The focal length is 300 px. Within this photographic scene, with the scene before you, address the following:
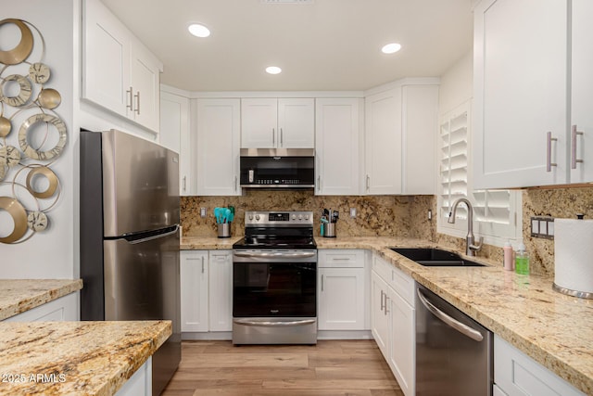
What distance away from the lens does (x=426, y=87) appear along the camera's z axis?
2.80 metres

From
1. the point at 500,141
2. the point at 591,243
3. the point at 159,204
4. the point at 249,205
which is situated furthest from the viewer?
the point at 249,205

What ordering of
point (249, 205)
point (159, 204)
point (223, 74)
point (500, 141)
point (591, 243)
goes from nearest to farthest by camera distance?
point (591, 243)
point (500, 141)
point (159, 204)
point (223, 74)
point (249, 205)

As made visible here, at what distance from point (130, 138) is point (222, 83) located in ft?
4.84

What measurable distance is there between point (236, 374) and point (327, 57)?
8.29 feet

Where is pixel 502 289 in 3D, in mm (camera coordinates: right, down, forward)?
(888, 395, 1303)

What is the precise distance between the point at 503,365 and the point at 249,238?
2431mm

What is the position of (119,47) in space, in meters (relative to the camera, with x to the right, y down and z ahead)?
(-1.10, -0.94, 1.88)

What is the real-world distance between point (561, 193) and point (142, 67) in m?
2.64

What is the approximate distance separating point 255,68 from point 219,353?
8.08 ft

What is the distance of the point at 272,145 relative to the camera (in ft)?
10.3

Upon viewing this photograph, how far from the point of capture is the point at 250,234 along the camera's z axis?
327cm

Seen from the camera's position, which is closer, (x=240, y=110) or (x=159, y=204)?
(x=159, y=204)

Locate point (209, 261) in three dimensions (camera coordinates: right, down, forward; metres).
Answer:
(-0.80, 0.59, 2.80)

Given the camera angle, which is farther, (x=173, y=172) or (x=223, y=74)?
(x=223, y=74)

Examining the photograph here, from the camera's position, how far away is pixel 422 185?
281 cm

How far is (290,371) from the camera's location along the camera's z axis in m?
2.30

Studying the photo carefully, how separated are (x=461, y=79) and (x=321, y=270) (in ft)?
6.44

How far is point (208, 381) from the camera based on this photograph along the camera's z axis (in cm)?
219

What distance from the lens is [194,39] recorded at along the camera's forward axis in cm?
210

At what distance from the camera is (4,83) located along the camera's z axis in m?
1.50

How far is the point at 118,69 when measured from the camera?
6.13 ft

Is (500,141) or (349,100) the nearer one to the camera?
(500,141)
